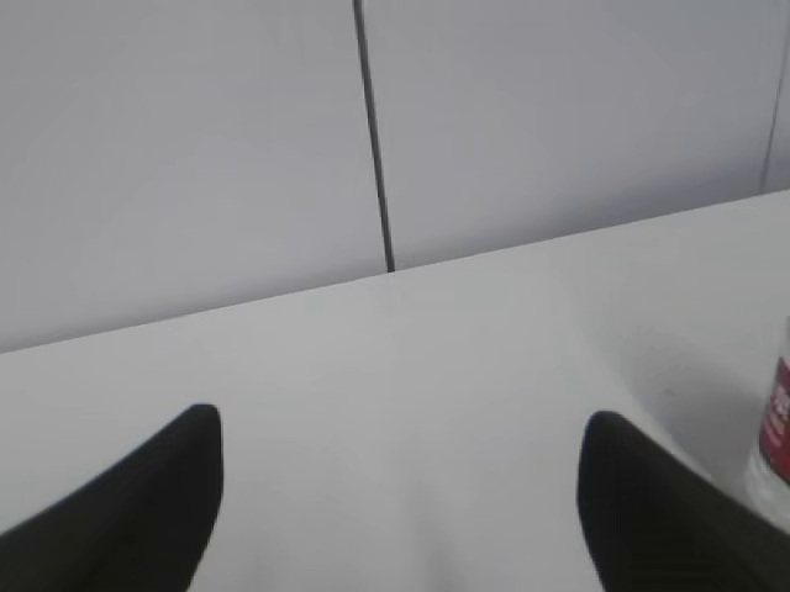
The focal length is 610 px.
Straight-line range from the fingertips to the bottle: 22 centimetres.
